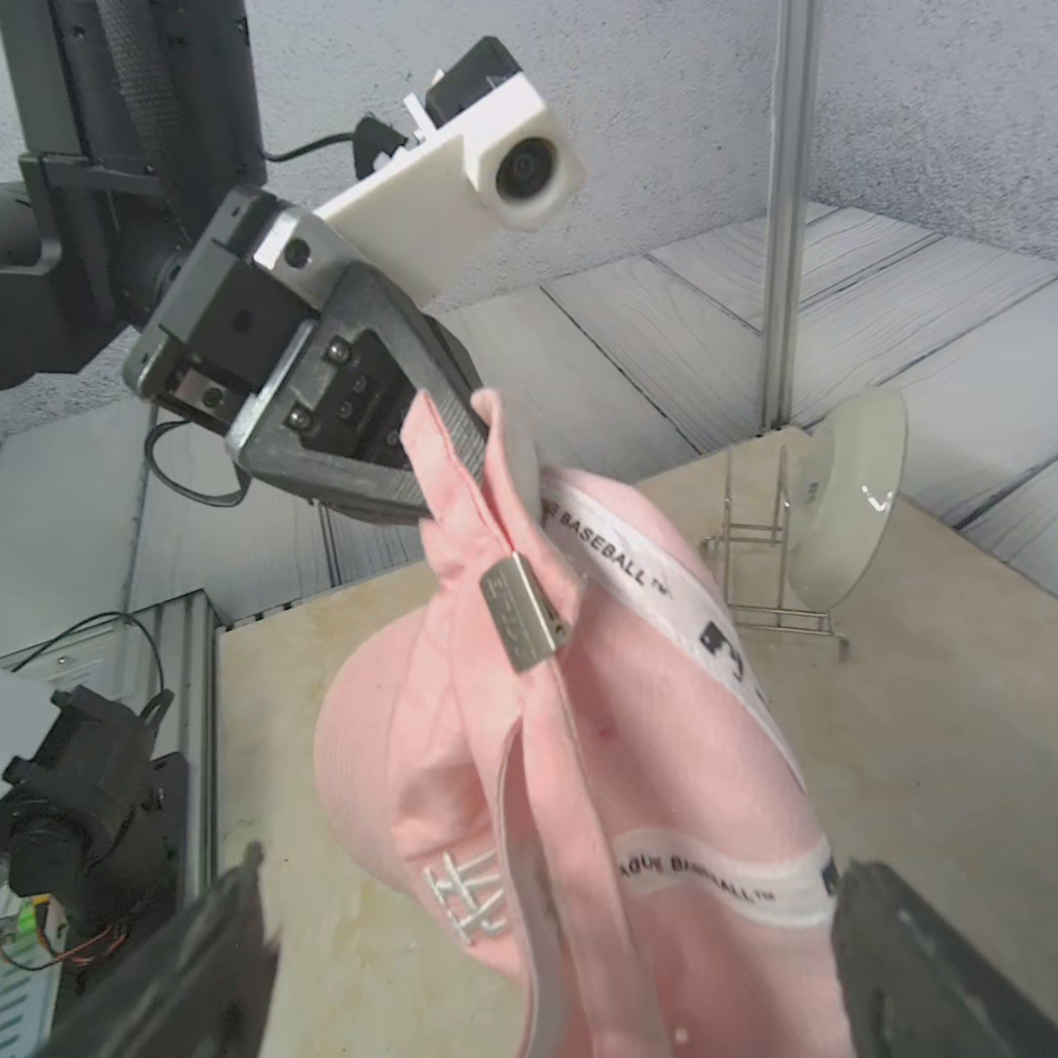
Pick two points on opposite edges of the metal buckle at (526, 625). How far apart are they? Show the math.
Physical size: about 2.4 cm
Edge pixels: (496, 564), (545, 661)
Apparent size = sqrt((545 - 496)^2 + (661 - 564)^2) = 109 px
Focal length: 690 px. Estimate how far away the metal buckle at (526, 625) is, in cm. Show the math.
Depth = focal length * physical size / apparent size = 690 * 2.4 / 109 = 15.2 cm
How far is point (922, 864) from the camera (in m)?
0.429
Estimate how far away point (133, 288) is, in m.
0.255
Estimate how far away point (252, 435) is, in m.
0.199
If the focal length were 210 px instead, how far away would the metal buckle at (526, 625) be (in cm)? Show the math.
Depth = focal length * physical size / apparent size = 210 * 2.4 / 109 = 4.6 cm
